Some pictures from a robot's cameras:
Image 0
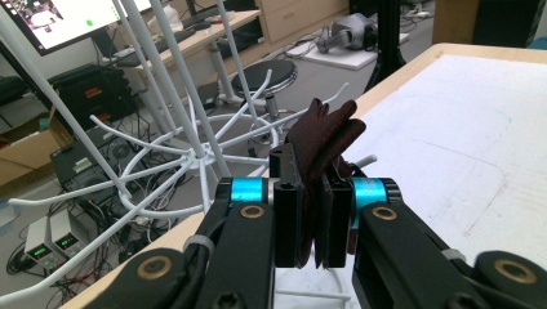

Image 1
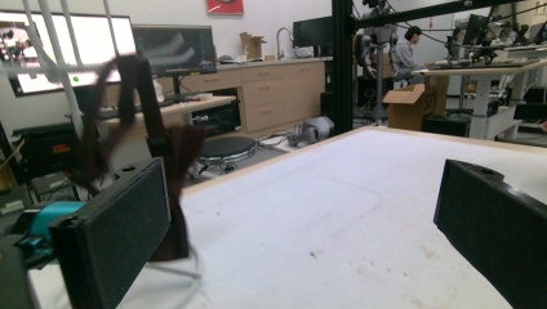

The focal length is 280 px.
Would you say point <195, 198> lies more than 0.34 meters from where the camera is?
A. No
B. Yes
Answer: B. Yes
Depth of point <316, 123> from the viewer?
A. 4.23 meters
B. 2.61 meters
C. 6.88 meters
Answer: B. 2.61 meters
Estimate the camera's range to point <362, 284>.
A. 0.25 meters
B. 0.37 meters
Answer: A. 0.25 meters
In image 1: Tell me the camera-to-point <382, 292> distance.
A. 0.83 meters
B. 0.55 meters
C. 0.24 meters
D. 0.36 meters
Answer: C. 0.24 meters
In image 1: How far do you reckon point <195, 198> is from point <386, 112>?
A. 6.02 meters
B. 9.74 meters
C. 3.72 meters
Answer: C. 3.72 meters
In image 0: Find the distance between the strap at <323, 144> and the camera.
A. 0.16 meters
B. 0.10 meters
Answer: B. 0.10 meters
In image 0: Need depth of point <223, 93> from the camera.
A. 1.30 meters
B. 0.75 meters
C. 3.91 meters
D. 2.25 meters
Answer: D. 2.25 meters
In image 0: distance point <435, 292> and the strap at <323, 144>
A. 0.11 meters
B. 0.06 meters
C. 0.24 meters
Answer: B. 0.06 meters
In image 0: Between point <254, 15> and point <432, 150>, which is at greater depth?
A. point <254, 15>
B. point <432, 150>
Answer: A. point <254, 15>
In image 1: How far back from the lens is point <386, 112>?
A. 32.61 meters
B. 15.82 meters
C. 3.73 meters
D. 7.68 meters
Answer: C. 3.73 meters
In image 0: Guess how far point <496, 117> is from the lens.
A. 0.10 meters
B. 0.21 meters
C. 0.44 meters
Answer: C. 0.44 meters
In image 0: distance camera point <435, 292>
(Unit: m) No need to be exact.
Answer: 0.05 meters
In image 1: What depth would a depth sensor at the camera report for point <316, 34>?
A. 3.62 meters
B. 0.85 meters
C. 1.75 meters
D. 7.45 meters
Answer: A. 3.62 meters
